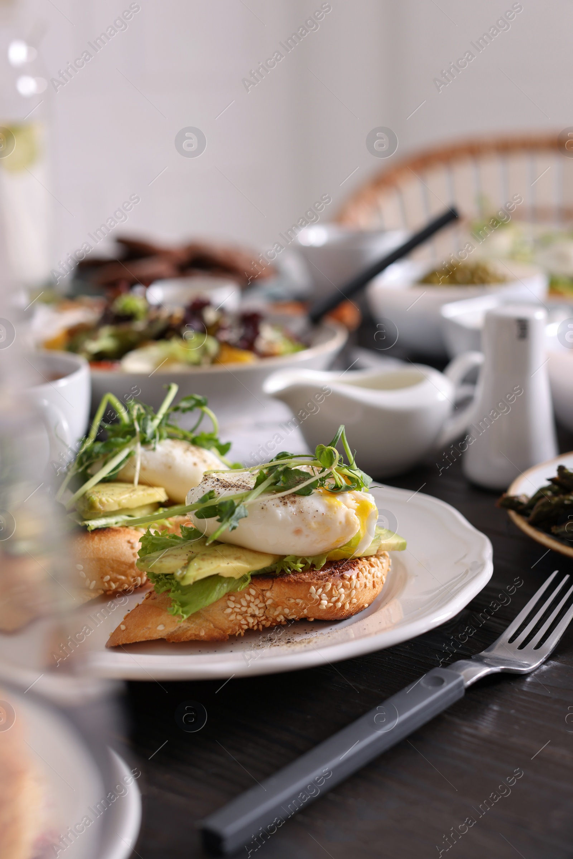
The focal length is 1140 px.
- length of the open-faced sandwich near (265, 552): 6.0 in
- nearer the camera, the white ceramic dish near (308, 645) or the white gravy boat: the white ceramic dish
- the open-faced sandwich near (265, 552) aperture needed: 3.2 in
